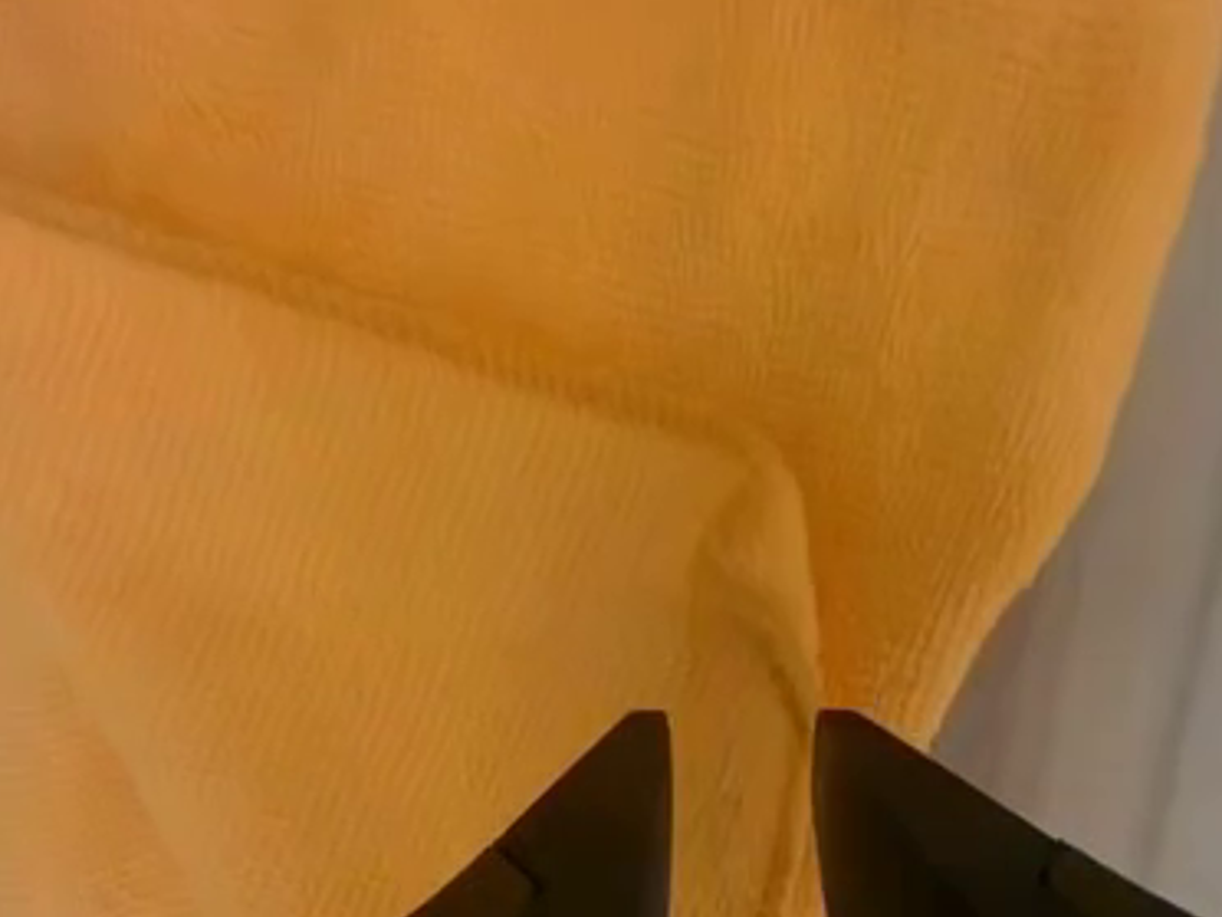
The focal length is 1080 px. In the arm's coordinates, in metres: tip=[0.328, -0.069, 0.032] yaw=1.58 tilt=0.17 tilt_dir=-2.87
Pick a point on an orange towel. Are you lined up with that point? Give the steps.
Orange towel: at (757, 596)
Going straight down, the gripper lands at: (750, 671)
Offset right in the image ≈ 0.001 m
Offset up in the image ≈ 0.010 m
Image right, in the arm's axes = (cos(yaw), sin(yaw)) = (cos(1.58), sin(1.58)) = (-0.009, 1.000)
Image up, in the arm's axes = (-sin(yaw), cos(yaw)) = (-1.000, -0.009)
Move = offset right * image right + offset up * image up = 0.001 * (-0.009, 1.000) + 0.010 * (-1.000, -0.009) = (-0.010, 0.001) m
Target = tip + move = (0.328, -0.069) + (-0.010, 0.001) = (0.318, -0.068) m
Length of the move = sqrt((-0.010)^2 + 0.001^2) = 0.010 m
Lined up (within 0.02 m)? 0.010 < 0.02, so yes
